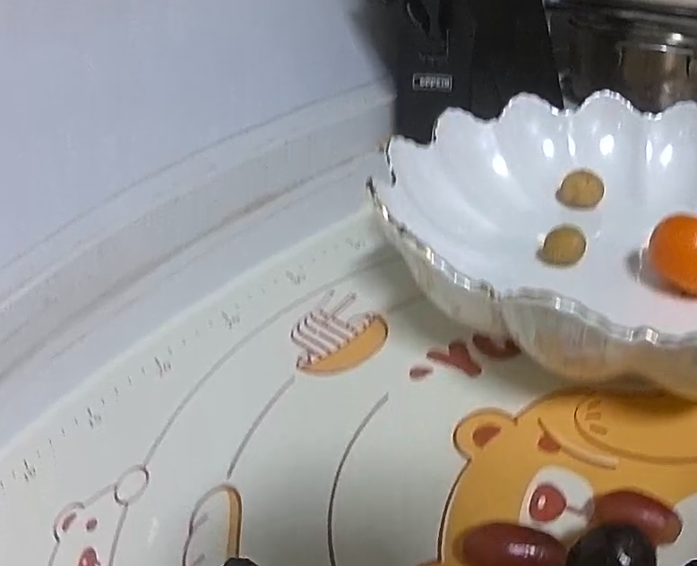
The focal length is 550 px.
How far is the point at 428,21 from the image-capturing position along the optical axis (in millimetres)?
429

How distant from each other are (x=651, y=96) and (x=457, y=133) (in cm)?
30.8

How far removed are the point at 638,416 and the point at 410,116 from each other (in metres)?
0.361

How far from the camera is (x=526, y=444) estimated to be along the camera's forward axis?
201mm

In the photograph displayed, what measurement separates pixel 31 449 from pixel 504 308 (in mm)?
266

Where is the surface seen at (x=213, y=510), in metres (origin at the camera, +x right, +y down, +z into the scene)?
(-0.058, 0.089, 0.208)

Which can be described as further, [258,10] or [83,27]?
[258,10]

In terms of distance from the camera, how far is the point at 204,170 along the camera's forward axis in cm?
43.0

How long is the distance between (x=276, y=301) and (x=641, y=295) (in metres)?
0.205

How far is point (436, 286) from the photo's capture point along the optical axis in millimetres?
212

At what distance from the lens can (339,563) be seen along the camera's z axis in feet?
0.574

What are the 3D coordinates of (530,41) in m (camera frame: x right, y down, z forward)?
(0.152, -0.232, 0.460)

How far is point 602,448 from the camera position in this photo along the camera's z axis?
19.0 centimetres

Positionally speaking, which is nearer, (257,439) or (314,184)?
(257,439)

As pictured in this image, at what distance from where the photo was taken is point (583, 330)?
0.159 metres

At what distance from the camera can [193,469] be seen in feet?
0.752

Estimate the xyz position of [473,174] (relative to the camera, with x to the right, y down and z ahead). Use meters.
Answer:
(0.076, -0.071, 0.340)

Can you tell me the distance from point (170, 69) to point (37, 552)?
0.334m

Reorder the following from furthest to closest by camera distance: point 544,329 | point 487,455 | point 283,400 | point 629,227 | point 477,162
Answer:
1. point 477,162
2. point 629,227
3. point 283,400
4. point 487,455
5. point 544,329

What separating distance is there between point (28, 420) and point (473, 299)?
0.893 feet

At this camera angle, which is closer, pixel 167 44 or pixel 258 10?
pixel 167 44

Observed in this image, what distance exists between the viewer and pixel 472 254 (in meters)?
0.300

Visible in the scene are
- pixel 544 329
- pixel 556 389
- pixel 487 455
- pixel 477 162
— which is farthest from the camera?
pixel 477 162
